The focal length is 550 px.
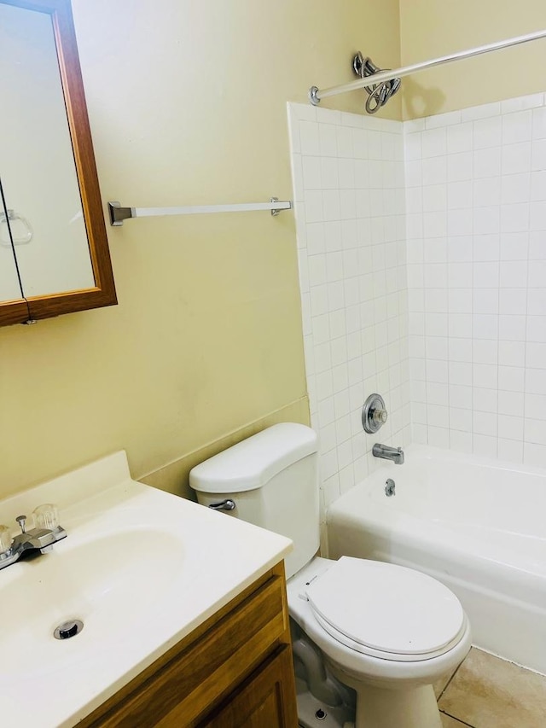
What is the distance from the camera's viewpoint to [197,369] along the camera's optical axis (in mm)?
1569

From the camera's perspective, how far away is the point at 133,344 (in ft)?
4.58

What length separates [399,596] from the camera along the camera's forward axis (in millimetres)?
1515

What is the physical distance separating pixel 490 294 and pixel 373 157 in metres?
0.78

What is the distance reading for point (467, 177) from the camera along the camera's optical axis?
232 cm

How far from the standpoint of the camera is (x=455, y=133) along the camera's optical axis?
2309mm

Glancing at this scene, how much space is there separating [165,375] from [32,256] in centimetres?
48

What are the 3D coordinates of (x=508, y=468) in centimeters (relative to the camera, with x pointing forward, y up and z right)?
(242, -46, 104)

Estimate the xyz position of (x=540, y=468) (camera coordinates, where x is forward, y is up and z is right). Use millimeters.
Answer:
(2377, -457, 1166)

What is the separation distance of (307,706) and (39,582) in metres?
1.07

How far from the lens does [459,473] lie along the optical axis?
2.52 m

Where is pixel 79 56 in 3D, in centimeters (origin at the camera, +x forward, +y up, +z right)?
(121, 68, -43)

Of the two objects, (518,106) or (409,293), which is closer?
(518,106)

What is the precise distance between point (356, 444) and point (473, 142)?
1348 mm

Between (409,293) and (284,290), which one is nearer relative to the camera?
(284,290)

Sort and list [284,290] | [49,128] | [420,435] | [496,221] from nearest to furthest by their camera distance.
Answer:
[49,128] < [284,290] < [496,221] < [420,435]

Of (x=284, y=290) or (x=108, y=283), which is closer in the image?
(x=108, y=283)

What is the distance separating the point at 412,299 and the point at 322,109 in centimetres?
101

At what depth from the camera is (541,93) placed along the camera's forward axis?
6.82 feet

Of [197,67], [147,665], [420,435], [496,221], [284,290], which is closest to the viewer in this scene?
[147,665]

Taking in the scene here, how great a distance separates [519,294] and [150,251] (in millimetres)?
1617

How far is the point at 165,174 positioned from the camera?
1.43 meters

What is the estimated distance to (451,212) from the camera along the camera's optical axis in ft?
7.88
